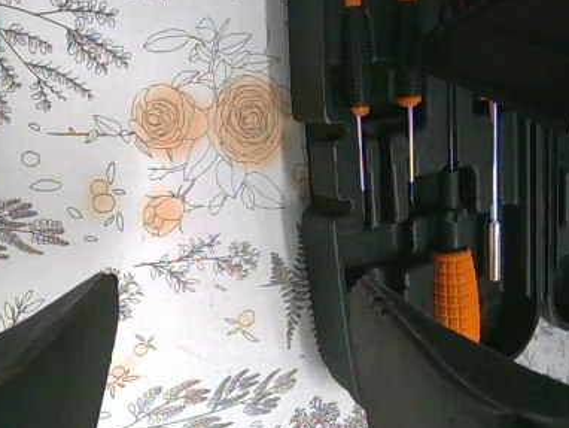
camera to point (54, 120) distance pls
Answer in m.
0.208 metres

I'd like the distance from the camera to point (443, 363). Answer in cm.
9.2 centimetres

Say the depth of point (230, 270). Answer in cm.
25.9 centimetres

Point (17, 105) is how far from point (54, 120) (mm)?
14 millimetres

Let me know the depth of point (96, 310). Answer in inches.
5.0 inches

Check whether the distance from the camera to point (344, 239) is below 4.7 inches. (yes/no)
no

